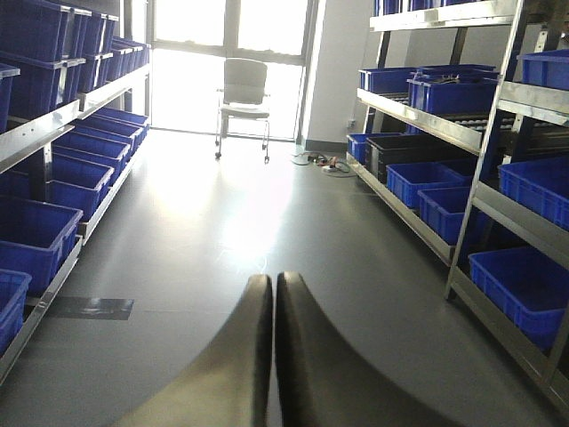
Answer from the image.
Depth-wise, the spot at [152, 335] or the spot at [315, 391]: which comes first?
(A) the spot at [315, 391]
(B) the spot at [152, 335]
A
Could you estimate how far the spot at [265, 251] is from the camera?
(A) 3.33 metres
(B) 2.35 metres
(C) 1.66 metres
B
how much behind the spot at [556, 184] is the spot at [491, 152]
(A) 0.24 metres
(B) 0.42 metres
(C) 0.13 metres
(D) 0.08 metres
A
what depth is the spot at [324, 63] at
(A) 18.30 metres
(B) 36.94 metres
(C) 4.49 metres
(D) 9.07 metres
C
